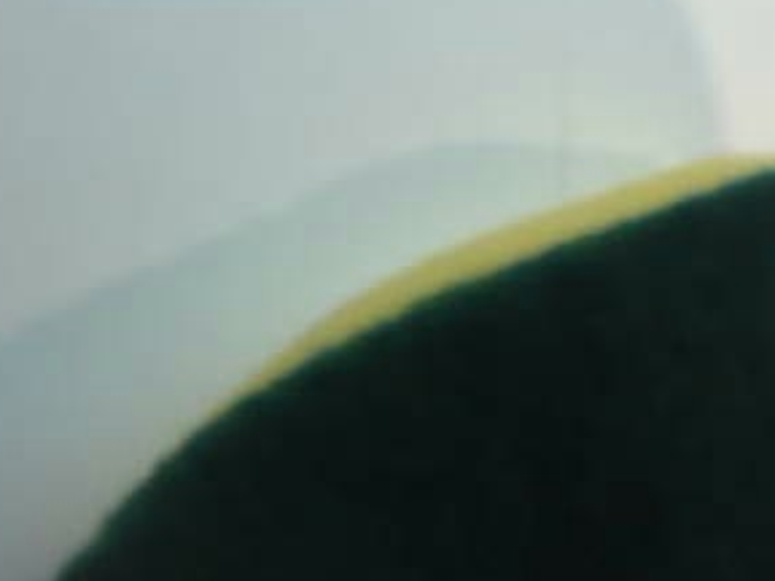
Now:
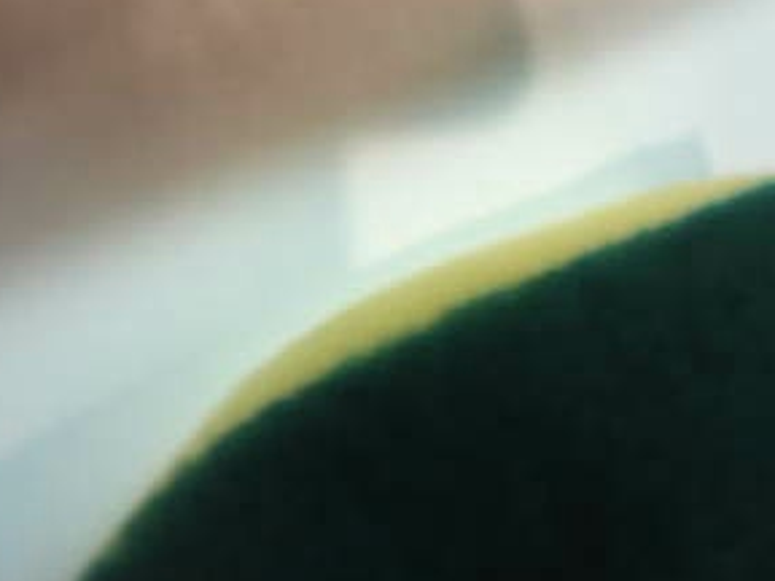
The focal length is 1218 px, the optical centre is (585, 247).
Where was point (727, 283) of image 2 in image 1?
moved
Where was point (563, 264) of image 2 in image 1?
moved
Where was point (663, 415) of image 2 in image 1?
moved
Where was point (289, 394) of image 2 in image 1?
moved
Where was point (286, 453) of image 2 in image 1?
on the gripper
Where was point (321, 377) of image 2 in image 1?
moved
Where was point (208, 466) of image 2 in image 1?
on the gripper
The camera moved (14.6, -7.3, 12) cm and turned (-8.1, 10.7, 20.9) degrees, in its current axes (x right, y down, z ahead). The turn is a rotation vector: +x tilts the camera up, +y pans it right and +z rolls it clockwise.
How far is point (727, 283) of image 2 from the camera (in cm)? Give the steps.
In image 1: it moved, so can't triangulate
Estimated depth ≈ 9.3 cm
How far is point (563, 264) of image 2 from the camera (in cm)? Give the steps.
In image 1: it moved, so can't triangulate
Estimated depth ≈ 8.8 cm
